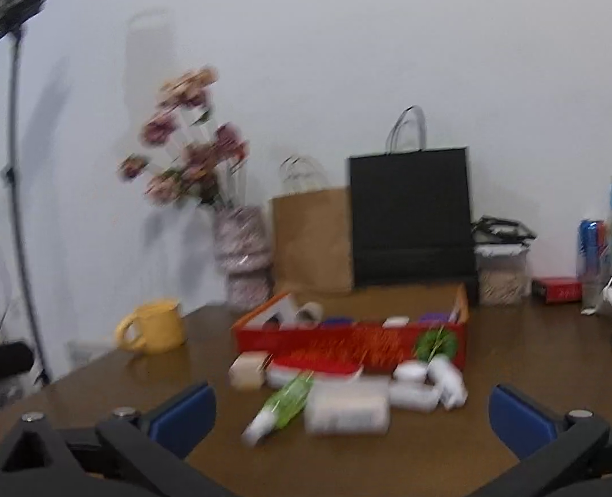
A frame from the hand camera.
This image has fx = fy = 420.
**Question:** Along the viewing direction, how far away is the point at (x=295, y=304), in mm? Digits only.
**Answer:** 827

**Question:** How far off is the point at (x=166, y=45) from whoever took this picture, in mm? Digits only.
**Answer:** 1135

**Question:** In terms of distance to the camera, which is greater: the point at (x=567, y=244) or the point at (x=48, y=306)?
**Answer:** point at (x=48, y=306)

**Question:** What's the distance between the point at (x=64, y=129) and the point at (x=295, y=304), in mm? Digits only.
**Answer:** 1151

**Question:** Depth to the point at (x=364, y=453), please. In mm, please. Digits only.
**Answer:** 370

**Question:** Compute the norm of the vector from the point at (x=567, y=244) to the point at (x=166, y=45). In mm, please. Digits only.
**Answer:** 1219

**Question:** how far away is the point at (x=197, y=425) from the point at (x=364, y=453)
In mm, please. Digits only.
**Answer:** 311

